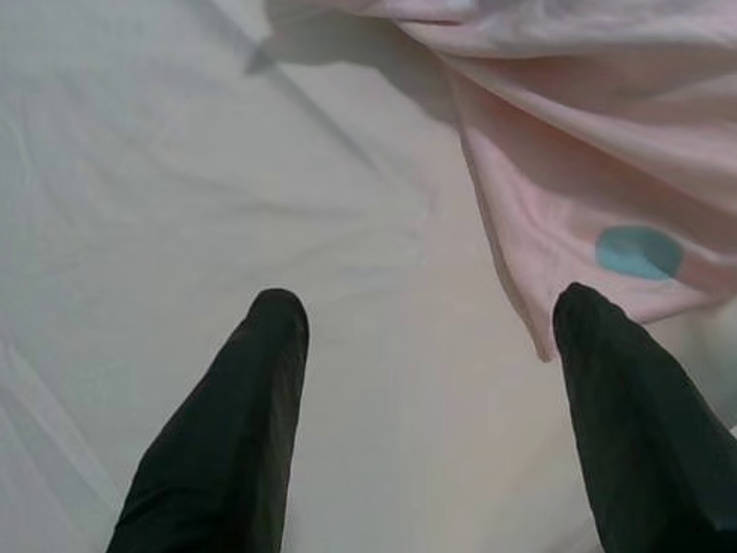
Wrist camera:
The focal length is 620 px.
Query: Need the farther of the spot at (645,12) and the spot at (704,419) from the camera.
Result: The spot at (645,12), by depth.
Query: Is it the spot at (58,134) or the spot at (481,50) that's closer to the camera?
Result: The spot at (481,50) is closer to the camera.
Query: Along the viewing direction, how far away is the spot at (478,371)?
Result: It's 0.324 m away.
